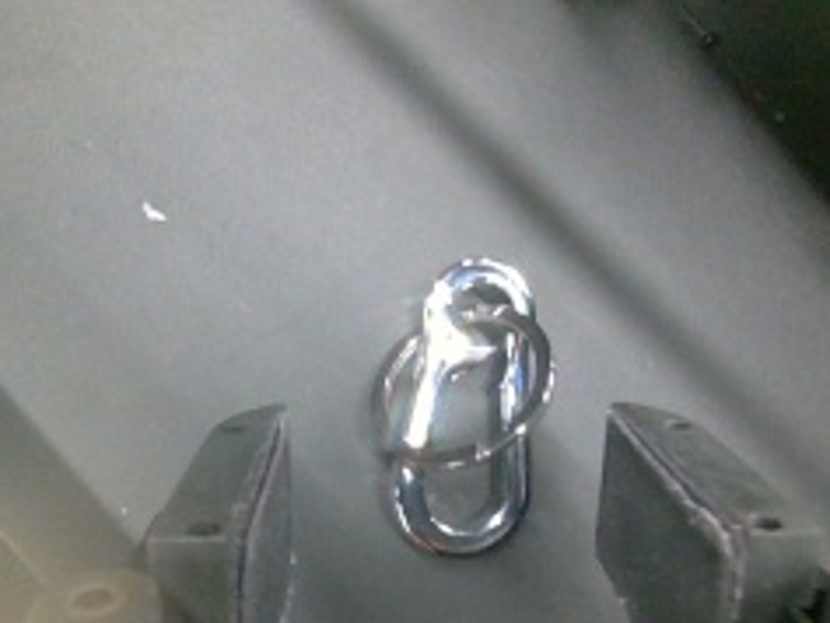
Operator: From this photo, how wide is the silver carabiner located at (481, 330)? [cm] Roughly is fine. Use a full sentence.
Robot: The span of the silver carabiner located at (481, 330) from edge to edge is 3 centimeters.
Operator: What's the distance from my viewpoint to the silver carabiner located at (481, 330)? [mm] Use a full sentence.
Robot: Relative to the camera, the silver carabiner located at (481, 330) sits at a depth of 133 millimeters.
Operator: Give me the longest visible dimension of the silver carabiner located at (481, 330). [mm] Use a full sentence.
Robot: Judging from the image, the silver carabiner located at (481, 330) is about 52 millimeters long.
